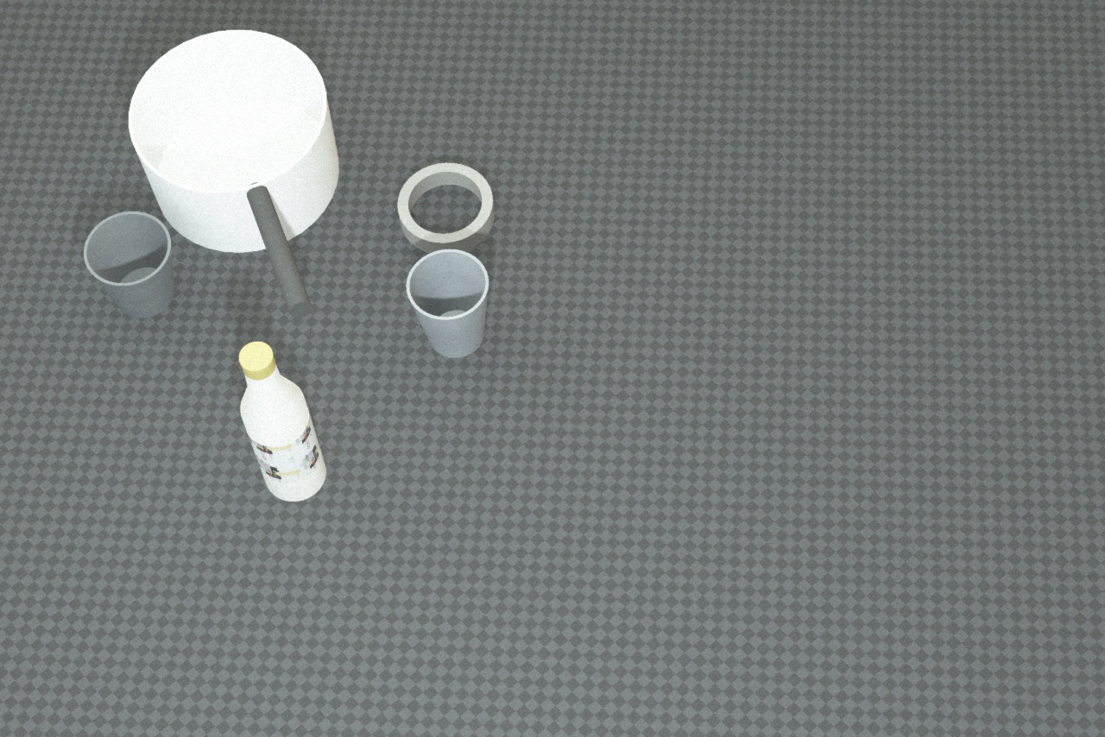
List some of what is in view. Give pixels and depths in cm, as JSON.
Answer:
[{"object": "pot", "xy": [238, 140], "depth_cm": 243.3}]

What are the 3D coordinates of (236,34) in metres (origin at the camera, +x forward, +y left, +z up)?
(2.366, 0.324, 0.343)

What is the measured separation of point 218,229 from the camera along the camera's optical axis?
233.0 cm

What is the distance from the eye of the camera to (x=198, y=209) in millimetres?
2303

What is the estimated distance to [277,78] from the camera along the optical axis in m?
2.42

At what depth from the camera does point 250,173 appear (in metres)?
2.41

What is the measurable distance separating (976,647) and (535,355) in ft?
1.70

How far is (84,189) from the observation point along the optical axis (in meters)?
2.42

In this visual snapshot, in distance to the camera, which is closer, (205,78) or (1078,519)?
(1078,519)

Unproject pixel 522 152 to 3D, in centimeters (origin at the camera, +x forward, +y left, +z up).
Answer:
(241.1, 3.1, 22.6)

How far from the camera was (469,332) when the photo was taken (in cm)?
224.7

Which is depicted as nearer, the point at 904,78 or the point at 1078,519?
the point at 1078,519

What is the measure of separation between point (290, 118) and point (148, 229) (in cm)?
22.2

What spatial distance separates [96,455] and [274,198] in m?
0.31

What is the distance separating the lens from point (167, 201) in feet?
7.64

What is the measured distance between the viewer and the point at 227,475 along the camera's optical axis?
88.32 inches

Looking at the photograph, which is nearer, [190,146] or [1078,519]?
[1078,519]

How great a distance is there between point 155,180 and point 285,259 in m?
0.19
